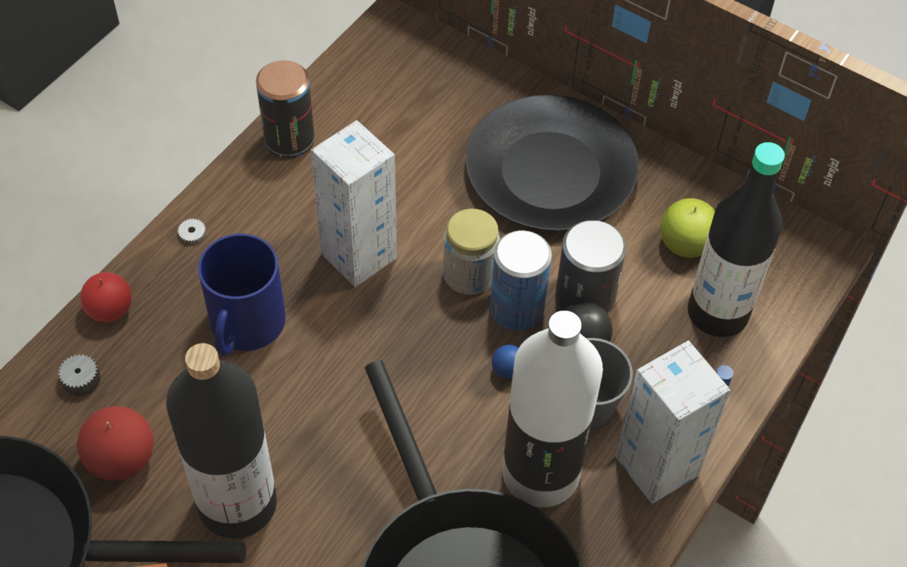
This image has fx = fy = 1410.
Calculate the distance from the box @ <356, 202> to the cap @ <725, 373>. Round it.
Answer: approximately 0.5 metres
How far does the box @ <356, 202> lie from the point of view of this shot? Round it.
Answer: approximately 1.6 metres
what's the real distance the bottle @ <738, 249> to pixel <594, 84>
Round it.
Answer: approximately 0.4 metres
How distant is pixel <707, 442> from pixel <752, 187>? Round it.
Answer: approximately 0.3 metres
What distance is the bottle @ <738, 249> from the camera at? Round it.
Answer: approximately 1.5 metres
